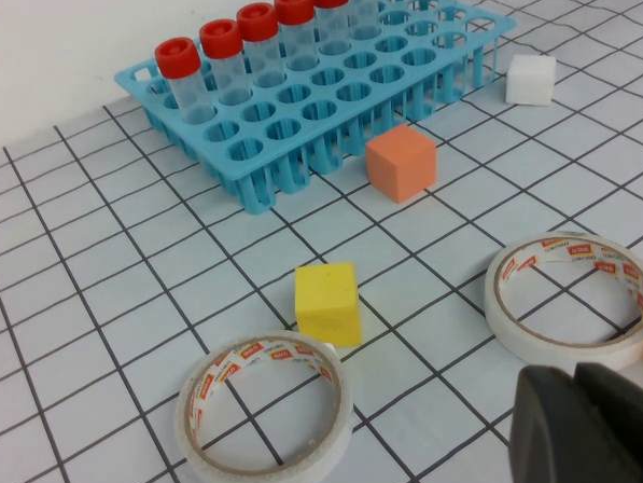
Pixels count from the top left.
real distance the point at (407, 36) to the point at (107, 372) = 35.0cm
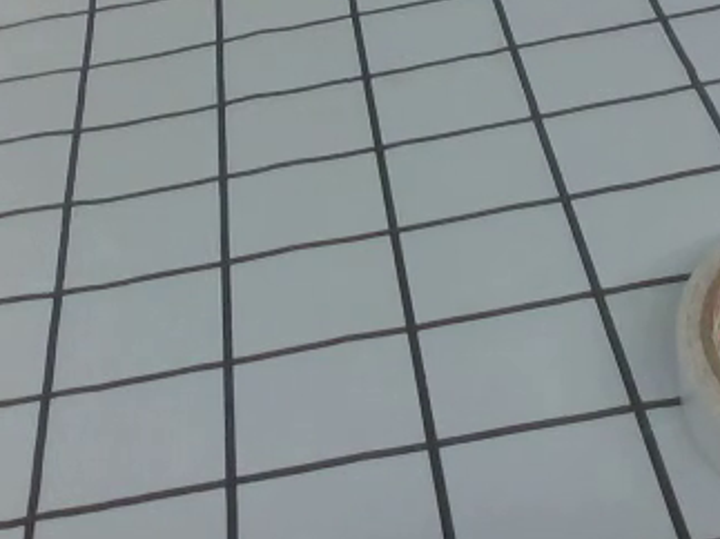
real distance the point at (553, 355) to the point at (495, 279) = 3.2cm
